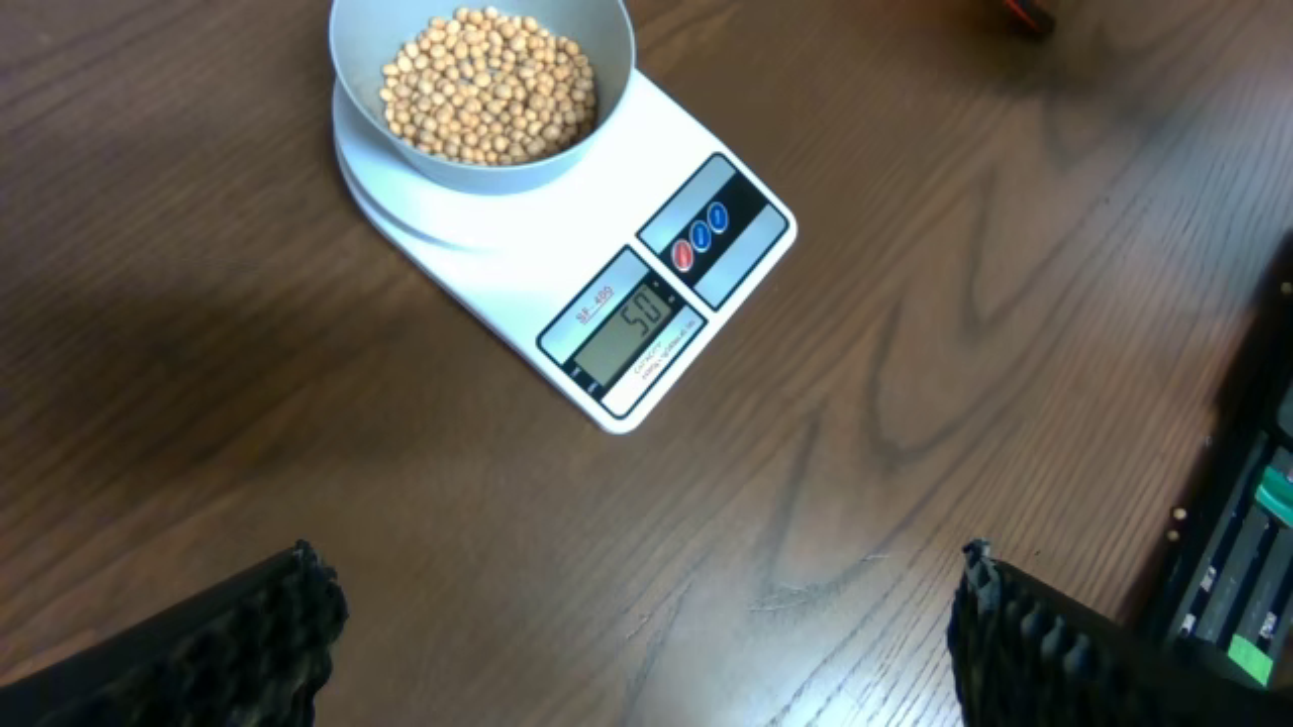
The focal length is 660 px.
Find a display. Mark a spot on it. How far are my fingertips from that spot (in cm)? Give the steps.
Where the fingertips would meet: at (644, 596), depth ≈ 9.5 cm
Display: at (631, 326), depth ≈ 31.3 cm
Forward = object depth - fingertip depth = 31.3 - 9.5 = 21.8 cm
Right of the fingertips ≈ -0.8 cm
Down from the fingertips ≈ -5.2 cm
Distance = √(forward² + right² + down²) = √(21.8² + (-0.8)² + (-5.2)²) = 22.4 cm
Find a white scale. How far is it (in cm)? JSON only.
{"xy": [609, 263], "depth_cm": 31.4}
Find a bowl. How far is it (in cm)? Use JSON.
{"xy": [378, 39], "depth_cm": 27.6}
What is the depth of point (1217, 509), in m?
0.353
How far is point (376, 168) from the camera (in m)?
0.285
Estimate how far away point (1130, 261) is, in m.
0.400
